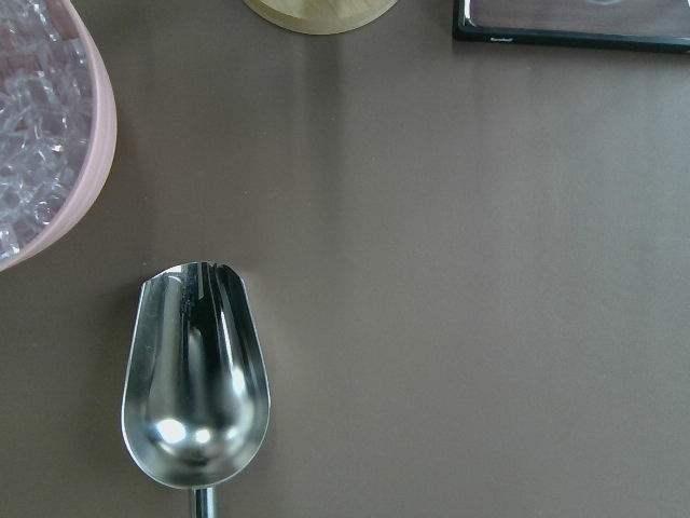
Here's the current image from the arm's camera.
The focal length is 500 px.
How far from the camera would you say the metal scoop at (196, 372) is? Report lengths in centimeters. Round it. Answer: 34 cm
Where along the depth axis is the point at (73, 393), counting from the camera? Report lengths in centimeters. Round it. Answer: 36 cm
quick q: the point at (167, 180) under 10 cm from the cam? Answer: No
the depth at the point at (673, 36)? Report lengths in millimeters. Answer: 363 mm
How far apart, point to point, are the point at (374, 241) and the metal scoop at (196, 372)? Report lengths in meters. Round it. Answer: 0.16 m
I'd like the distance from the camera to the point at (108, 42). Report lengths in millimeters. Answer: 357 mm
